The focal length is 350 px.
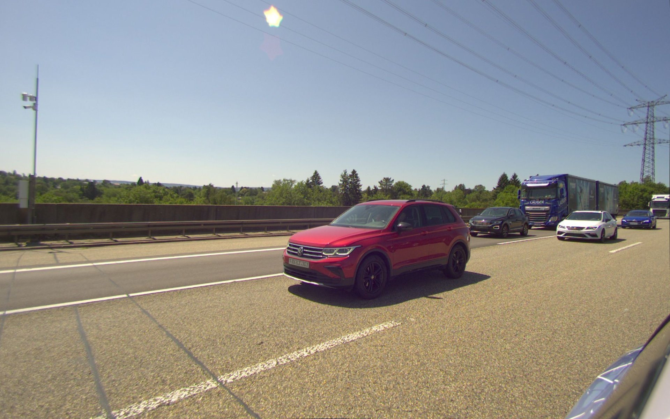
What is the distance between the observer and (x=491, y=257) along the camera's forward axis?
34.0 ft

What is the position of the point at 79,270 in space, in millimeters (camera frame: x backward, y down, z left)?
(-7681, 1385, 5578)

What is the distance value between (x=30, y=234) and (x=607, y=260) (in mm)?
18318

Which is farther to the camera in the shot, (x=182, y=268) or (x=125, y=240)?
(x=125, y=240)

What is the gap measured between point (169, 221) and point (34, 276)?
7110mm

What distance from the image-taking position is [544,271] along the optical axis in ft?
26.9

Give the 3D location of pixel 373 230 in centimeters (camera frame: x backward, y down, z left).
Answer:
(-587, 41, -73)

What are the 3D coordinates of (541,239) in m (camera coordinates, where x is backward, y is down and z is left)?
(-16.28, 1.52, -9.90)

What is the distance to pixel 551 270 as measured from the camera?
836 cm

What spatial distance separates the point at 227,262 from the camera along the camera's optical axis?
893cm

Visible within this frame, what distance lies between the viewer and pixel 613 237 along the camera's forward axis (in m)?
17.4

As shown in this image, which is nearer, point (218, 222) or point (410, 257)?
point (410, 257)

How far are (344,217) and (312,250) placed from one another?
170 cm

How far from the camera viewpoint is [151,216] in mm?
14815

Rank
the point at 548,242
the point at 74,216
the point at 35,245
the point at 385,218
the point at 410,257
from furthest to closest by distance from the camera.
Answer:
the point at 548,242, the point at 74,216, the point at 35,245, the point at 385,218, the point at 410,257

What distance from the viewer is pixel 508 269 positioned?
842 centimetres

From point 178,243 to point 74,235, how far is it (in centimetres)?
390

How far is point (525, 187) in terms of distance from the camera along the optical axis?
2525 cm

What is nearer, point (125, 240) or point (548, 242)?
point (125, 240)

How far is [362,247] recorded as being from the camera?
5499 mm

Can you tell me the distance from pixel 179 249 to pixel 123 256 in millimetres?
1910

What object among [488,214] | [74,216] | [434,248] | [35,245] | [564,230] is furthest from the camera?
[488,214]

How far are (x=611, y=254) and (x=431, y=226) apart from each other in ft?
28.1
